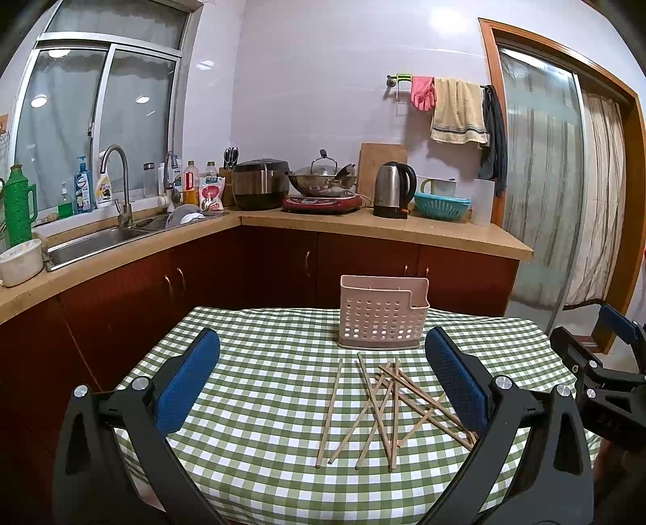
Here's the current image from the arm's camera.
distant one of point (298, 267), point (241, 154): Point (241, 154).
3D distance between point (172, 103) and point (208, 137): 36.1 cm.
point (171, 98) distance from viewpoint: 110.1 cm.
